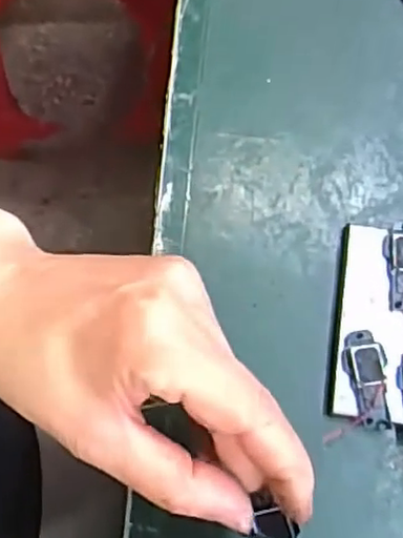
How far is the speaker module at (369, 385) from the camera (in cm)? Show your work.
Endpoints: (362, 330), (368, 425)
True size ~ 3.9 cm
Apparent size = sqrt((368 - 362)**2 + (425 - 330)**2) = 95 px
Focal length ~ 700 px
Distance = focal length * true size / apparent size = 700 * 3.9 / 95 = 28.7 cm
